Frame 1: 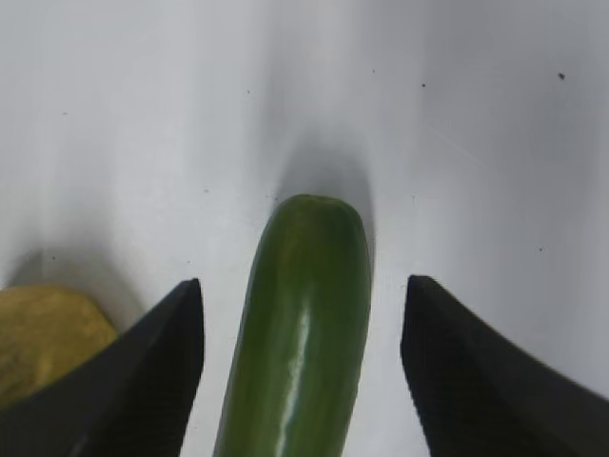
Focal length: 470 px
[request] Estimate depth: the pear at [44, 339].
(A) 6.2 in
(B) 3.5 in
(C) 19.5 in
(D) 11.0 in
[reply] A
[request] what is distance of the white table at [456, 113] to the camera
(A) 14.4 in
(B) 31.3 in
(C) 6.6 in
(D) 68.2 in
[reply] C
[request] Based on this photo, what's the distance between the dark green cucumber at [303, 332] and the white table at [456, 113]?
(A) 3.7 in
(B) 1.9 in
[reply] A
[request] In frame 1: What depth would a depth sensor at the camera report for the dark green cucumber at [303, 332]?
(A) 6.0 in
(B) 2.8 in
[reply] A
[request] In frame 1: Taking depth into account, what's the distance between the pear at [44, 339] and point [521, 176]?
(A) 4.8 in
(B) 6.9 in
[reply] B
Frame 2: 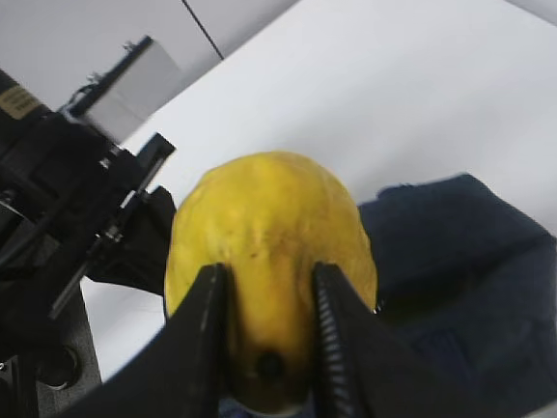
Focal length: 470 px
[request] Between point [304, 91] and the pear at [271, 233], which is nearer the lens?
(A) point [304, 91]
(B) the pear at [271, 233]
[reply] B
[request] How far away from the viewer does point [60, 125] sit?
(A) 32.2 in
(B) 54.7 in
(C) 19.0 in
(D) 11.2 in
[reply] D
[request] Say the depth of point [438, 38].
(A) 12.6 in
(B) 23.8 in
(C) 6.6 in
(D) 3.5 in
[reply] B
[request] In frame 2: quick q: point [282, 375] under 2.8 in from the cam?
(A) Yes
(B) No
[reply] B
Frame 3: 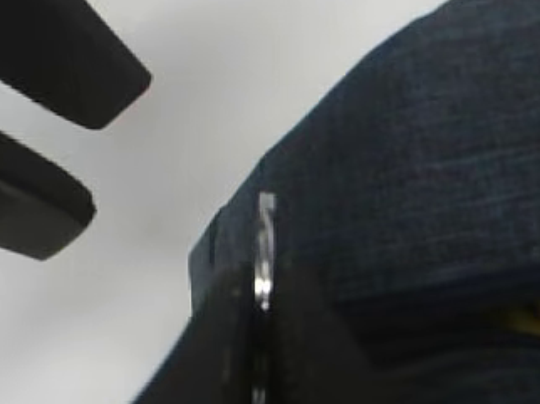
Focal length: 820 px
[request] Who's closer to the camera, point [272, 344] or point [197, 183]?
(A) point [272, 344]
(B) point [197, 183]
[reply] A
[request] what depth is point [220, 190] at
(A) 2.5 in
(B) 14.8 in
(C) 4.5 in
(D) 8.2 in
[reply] B
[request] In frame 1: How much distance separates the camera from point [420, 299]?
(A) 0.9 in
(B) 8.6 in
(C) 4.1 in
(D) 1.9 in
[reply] C
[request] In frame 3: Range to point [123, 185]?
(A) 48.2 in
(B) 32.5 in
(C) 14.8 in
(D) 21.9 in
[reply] C
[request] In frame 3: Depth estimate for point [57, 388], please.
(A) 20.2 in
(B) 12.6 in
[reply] B
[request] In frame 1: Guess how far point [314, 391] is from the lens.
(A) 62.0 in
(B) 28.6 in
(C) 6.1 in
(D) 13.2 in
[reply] C
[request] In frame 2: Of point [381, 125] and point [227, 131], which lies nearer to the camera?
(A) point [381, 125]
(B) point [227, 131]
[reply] A
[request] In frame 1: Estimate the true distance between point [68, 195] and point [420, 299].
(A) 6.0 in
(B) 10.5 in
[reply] A
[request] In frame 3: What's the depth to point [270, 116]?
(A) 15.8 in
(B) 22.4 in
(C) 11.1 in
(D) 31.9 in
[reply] A
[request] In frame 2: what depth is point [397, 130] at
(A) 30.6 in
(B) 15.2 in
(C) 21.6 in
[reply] C
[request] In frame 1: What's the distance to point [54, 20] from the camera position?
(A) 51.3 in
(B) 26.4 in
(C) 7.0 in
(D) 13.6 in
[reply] C
